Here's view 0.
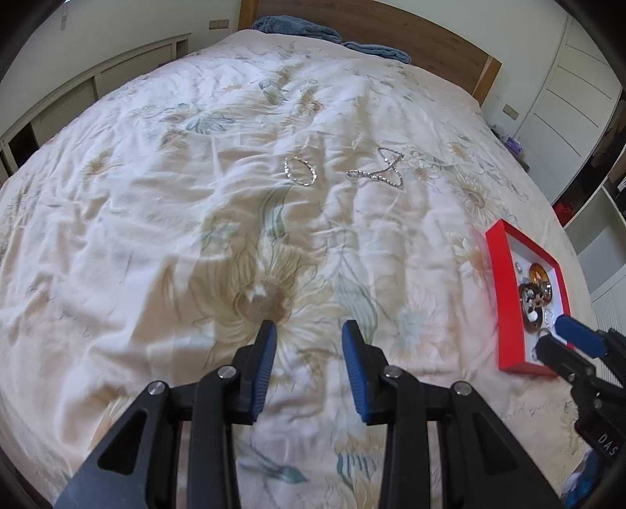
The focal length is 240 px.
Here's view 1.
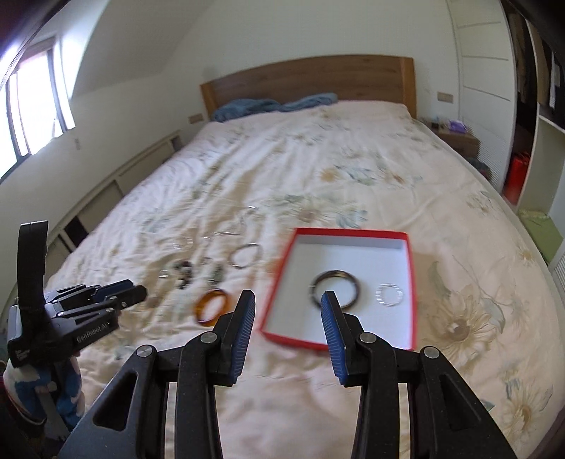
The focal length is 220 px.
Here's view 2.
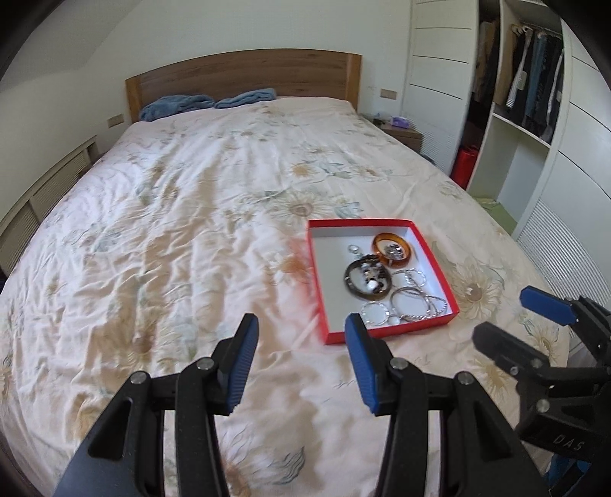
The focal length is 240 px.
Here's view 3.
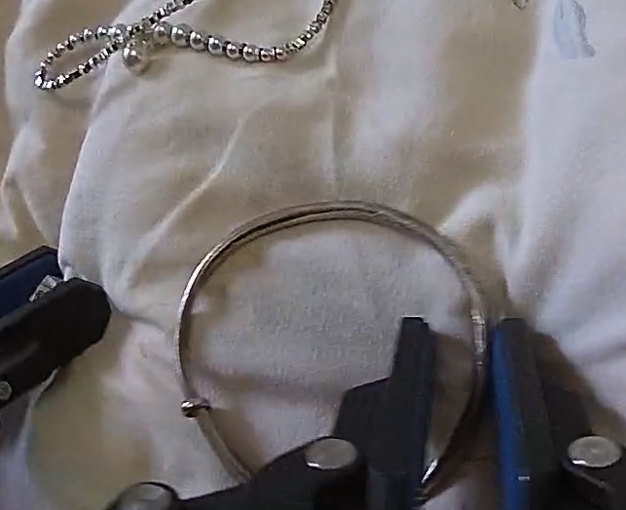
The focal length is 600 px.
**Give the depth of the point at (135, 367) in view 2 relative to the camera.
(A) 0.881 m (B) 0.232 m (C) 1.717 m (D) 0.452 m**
(B) 0.232 m

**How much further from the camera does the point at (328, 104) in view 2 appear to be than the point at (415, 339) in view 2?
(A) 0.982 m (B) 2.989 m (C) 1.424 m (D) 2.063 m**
(A) 0.982 m

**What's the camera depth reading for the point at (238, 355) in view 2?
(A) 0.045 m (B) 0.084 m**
(B) 0.084 m

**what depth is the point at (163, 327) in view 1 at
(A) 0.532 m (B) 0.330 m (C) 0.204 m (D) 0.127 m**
(B) 0.330 m

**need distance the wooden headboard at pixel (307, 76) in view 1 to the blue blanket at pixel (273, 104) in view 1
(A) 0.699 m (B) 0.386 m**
(B) 0.386 m

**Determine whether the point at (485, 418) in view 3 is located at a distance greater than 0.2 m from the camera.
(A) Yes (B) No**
(B) No

